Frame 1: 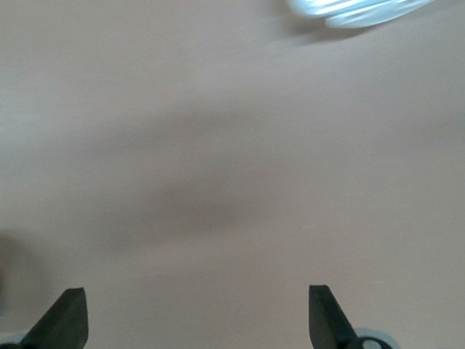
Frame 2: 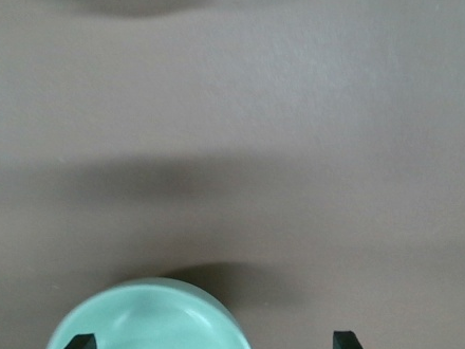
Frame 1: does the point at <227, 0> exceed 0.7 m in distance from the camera No
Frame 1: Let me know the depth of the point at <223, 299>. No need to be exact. The point at <223, 299> sits about 0.44 m away.
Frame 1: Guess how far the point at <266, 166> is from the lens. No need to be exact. Estimated at 0.39 m.
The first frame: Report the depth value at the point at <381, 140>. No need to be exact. About 0.38 m from the camera.
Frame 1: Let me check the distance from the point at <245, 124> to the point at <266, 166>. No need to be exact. That's roughly 0.05 m.
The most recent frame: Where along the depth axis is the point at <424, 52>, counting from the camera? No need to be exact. That's 0.27 m.
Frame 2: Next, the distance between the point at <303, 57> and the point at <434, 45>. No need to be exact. Looks like 0.09 m.
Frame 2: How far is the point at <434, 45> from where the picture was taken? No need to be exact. The point at <434, 45> sits about 0.26 m away.
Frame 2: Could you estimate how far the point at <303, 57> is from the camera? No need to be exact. 0.27 m from the camera.
